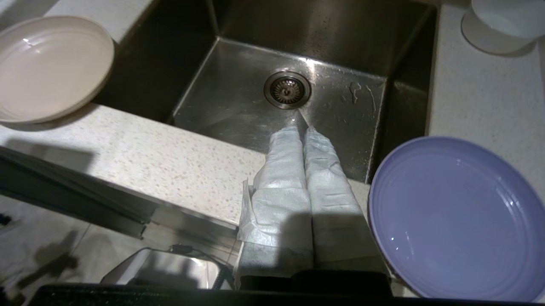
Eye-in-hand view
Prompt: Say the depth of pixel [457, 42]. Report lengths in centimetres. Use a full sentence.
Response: The camera sees pixel [457, 42] at a depth of 44.2 centimetres.

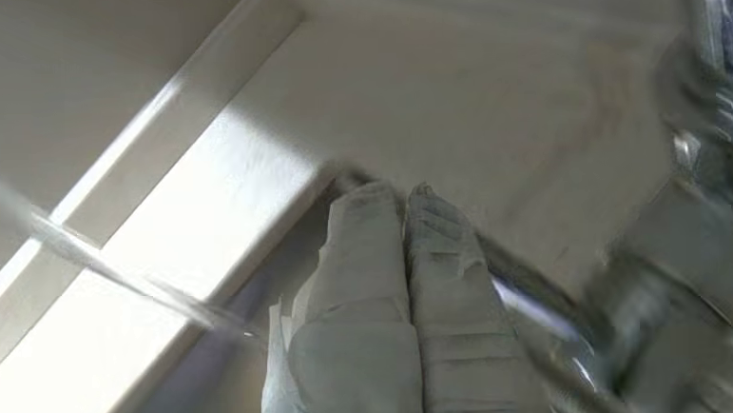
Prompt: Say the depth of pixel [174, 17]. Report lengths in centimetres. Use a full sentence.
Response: The camera sees pixel [174, 17] at a depth of 47.4 centimetres.

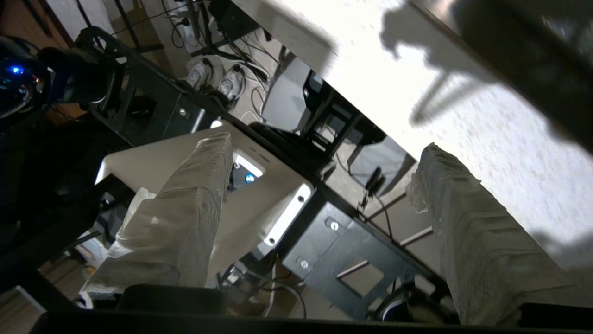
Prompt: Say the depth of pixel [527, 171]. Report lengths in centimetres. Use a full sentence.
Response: The camera sees pixel [527, 171] at a depth of 24.1 centimetres.

